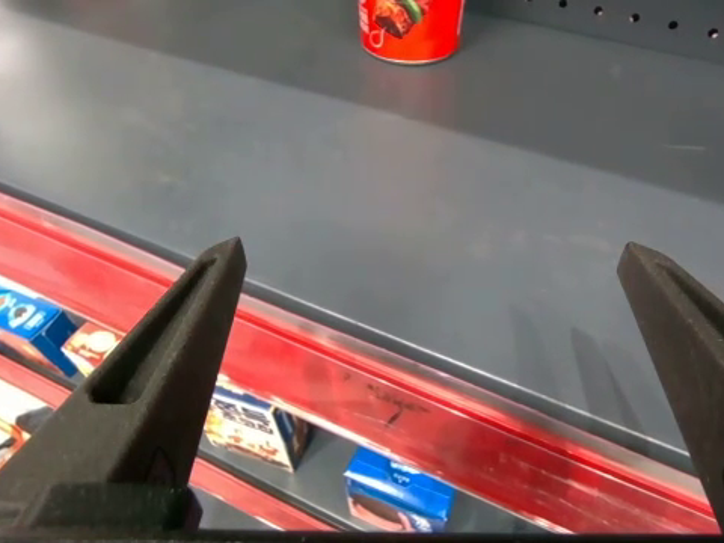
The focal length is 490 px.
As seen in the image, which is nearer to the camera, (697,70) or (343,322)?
(343,322)

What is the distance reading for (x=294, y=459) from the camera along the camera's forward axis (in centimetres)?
48.2

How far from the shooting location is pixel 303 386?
0.19 m

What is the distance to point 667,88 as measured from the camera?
26.1cm

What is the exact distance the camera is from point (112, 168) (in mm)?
240

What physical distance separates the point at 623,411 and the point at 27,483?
155 mm

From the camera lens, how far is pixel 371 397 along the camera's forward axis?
0.18 m

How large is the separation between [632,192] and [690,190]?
2.7 centimetres

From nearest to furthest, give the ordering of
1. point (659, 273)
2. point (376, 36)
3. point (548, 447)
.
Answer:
1. point (659, 273)
2. point (548, 447)
3. point (376, 36)

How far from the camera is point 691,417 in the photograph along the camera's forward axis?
0.09m

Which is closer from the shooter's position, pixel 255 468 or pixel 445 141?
pixel 445 141

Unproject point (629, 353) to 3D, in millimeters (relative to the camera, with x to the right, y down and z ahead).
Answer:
(94, 29, 167)

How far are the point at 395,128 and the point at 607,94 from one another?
0.392 ft

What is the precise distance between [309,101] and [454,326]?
0.16 meters

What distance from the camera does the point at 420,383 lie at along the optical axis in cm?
16.6

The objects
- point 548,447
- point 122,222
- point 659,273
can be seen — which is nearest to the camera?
point 659,273

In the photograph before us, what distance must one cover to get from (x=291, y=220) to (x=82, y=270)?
0.305ft

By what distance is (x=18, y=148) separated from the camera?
9.80 inches

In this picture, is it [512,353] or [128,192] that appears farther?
[128,192]

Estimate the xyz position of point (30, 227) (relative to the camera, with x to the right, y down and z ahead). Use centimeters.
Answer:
(-14.4, -1.9, 22.8)

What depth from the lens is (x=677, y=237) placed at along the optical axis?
19.7 centimetres

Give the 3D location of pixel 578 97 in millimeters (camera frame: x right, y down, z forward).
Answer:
(117, -94, 260)

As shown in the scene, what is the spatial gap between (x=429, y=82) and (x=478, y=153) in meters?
0.07
